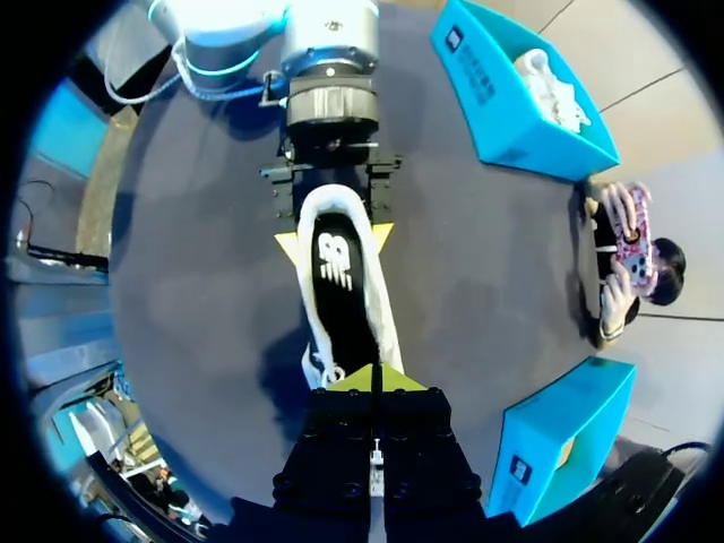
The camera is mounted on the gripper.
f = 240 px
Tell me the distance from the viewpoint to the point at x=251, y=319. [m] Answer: That's 0.255 m.
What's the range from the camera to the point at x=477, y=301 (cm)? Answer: The point at x=477, y=301 sits about 30.9 cm away.
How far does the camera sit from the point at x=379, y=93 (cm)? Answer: Roughly 29.2 cm from the viewpoint.
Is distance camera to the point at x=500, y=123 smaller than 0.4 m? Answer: Yep
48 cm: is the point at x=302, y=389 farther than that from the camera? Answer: Nope
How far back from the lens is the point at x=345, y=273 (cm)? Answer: Depth: 23.9 cm.
